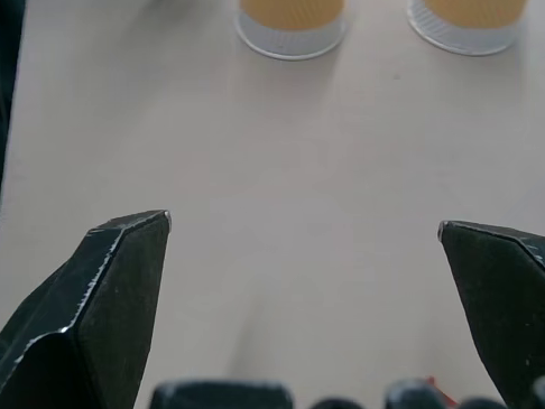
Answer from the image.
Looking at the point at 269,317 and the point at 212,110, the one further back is the point at 212,110.
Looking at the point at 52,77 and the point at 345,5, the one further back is the point at 345,5.
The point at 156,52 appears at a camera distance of 27.3 centimetres.
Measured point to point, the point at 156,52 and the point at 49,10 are 8.3 centimetres apart.
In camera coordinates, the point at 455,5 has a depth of 26.7 centimetres.
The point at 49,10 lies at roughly 28.9 centimetres from the camera.
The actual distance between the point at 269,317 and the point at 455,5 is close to 21.9 centimetres.
